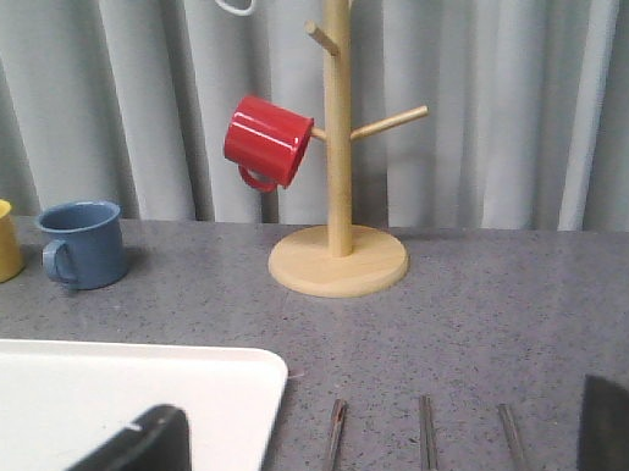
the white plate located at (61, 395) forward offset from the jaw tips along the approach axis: 296 mm
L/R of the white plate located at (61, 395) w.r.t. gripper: left
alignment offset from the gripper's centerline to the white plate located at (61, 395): 242 mm to the left and 171 mm down
